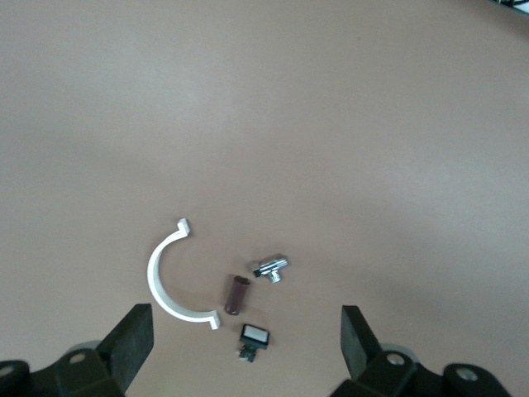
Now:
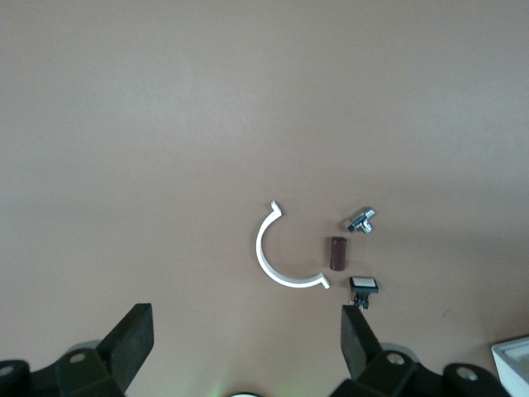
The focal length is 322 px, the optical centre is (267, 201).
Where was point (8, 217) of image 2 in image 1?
out of view
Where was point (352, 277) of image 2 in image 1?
[246, 324]
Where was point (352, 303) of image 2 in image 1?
[238, 352]
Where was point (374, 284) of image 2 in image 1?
[266, 339]
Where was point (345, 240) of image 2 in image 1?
[248, 283]
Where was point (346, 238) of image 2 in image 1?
[250, 281]
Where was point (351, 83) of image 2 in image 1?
[302, 120]
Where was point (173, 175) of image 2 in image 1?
[80, 155]
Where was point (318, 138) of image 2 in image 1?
[251, 166]
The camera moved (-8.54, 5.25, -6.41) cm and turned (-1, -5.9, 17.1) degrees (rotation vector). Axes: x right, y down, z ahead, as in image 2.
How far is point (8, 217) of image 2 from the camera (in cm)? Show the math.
Same point in image 1: out of view, so can't triangulate
Depth by eye ≈ 68.5 cm
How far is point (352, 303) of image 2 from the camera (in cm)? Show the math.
Same point in image 1: (238, 352)
Lens distortion: small
Corrected for the turn = (238, 352) rotated by (1, 5.9, -17.1) degrees = (315, 343)
Disparity in y = 343 − 303 = 40 px
Pixels from centre = 343 − 201 = 142 px
Depth = (focal length × move down − pixels from centre × move ahead) ÷ disparity = (322 × 5.25 − 142 × (-6.41)) ÷ 40 = (1690.5 − (-910.22)) ÷ 40 = 2600.72 ÷ 40 = 65.0 cm
